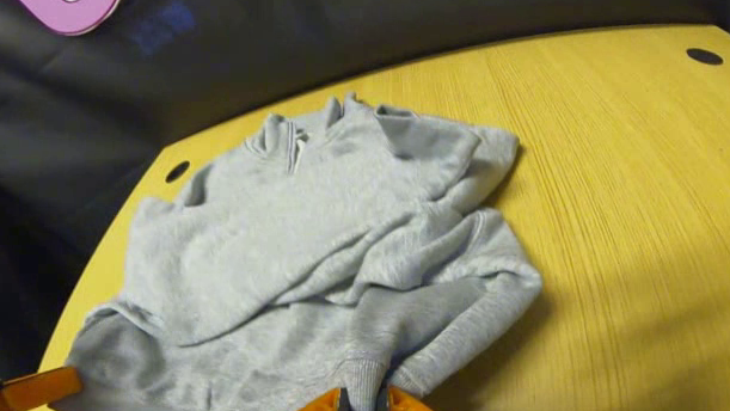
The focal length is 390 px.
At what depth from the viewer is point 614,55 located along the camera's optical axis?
41.5 cm

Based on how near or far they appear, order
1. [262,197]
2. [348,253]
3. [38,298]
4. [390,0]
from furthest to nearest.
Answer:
[38,298], [390,0], [262,197], [348,253]

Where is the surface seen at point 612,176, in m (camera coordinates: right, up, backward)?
(0.216, 0.034, -0.285)

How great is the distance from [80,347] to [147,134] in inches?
19.23

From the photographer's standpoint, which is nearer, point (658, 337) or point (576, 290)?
point (658, 337)

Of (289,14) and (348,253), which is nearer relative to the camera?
(348,253)

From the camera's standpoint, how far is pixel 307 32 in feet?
1.716

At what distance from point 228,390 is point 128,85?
56.6 centimetres

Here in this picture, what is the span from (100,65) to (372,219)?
549 millimetres

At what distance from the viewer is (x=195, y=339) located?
284 mm

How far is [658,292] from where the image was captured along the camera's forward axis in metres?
0.198

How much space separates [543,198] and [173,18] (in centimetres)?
56.6

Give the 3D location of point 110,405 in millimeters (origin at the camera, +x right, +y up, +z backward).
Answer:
(-215, -183, -224)

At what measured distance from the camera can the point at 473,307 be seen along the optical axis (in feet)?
0.633

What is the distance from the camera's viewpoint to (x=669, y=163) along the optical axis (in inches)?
10.46

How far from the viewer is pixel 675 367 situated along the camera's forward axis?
157 millimetres

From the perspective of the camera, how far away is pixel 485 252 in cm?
25.8
